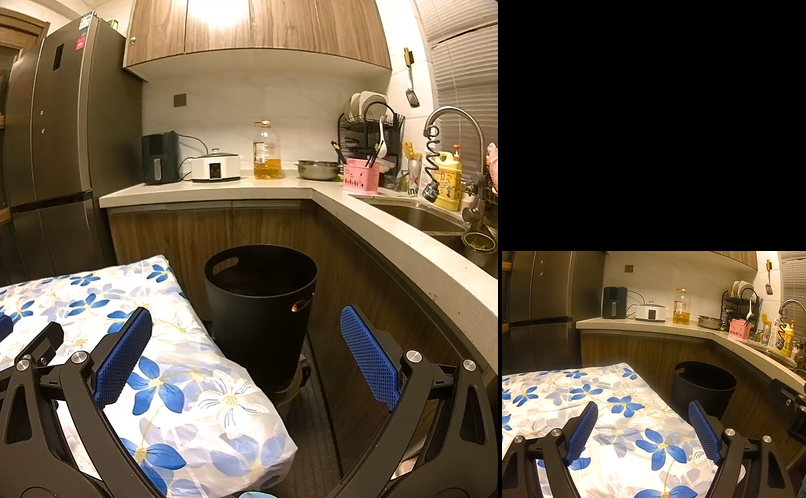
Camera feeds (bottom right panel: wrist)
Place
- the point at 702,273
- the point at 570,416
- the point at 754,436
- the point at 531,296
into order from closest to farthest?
the point at 570,416
the point at 754,436
the point at 531,296
the point at 702,273

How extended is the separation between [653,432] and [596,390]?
228mm

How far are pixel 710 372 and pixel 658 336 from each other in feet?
1.68

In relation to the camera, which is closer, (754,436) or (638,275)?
(754,436)

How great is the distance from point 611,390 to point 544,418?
0.23m

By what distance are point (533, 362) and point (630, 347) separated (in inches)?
32.20

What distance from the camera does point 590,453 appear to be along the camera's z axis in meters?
0.23

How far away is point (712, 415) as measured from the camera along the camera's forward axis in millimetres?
403

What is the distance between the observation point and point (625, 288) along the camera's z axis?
3.703ft

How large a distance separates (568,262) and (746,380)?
1210 mm

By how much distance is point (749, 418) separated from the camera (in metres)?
0.51

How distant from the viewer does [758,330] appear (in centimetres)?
101.9

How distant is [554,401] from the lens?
0.33 meters

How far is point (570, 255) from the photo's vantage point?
22.00 inches

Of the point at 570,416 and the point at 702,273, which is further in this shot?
the point at 702,273

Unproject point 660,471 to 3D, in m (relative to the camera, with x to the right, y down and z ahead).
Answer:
(0.015, 0.178, 0.221)

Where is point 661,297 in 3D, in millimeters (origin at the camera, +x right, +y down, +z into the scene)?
(93, -779, 1321)

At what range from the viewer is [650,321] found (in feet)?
3.69

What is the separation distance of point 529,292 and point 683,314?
51.70 inches

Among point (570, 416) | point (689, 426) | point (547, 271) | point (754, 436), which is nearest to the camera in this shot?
point (570, 416)

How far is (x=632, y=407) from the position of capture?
380 mm

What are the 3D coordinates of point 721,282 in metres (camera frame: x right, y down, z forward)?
(0.782, -1.004, 1.240)
